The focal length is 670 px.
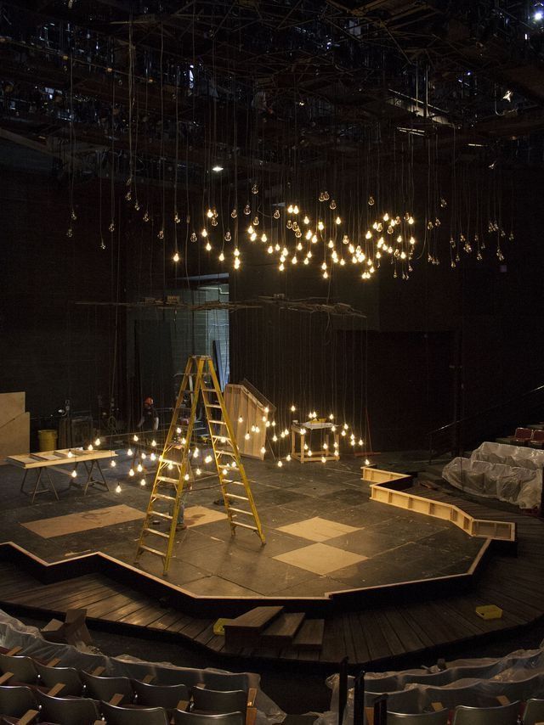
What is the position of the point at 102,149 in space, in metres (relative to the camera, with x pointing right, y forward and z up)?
(-3.84, 15.22, 4.83)

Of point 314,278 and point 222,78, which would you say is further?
point 314,278

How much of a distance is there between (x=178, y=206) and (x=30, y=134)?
18.0 ft

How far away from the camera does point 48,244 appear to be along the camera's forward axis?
56.8 ft

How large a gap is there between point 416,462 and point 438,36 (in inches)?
367

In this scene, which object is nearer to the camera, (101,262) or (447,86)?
(447,86)

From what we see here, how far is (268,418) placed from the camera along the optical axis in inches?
602

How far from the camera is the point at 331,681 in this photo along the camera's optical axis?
5.80m

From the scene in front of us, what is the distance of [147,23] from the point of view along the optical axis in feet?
27.4

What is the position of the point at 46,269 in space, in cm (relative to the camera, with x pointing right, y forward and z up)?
(-581, 1730, 240)

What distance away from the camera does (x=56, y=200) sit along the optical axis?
17344mm

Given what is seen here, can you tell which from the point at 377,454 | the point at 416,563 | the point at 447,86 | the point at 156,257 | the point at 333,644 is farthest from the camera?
the point at 156,257

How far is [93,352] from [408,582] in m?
12.7

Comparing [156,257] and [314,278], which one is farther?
[156,257]

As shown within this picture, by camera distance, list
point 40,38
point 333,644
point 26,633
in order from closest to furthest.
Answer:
point 26,633
point 333,644
point 40,38

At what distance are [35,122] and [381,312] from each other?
27.5 feet

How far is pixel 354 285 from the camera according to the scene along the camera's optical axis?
622 inches

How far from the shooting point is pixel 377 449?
16406 mm

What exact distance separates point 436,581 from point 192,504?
4822mm

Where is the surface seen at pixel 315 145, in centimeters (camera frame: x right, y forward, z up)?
(88, 1353, 438)

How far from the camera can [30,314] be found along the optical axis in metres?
17.0

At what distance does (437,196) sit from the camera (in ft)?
51.3

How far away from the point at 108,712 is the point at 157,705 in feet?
1.57
